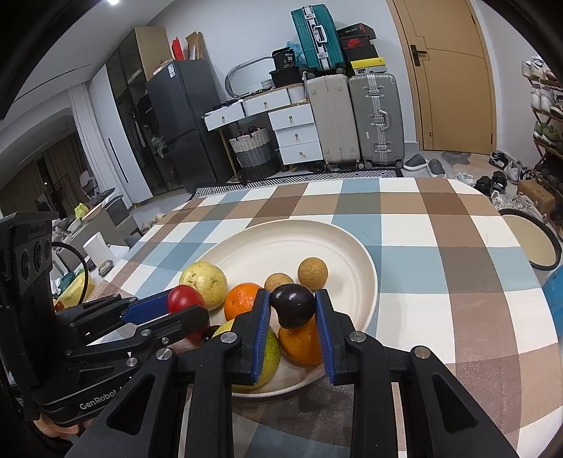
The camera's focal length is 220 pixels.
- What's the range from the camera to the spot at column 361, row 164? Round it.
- 153 cm
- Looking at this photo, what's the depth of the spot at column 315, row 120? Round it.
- 143 cm
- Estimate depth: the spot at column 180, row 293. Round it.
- 14 cm
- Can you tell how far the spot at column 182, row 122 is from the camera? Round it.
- 166 cm
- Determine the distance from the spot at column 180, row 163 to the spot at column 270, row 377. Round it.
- 243 cm
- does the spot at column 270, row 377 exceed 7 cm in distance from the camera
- Yep
